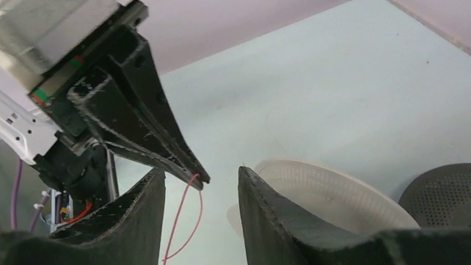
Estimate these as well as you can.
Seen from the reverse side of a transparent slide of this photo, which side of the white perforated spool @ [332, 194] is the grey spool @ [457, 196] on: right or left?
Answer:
left
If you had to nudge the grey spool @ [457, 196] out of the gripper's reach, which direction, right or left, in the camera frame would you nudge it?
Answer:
right
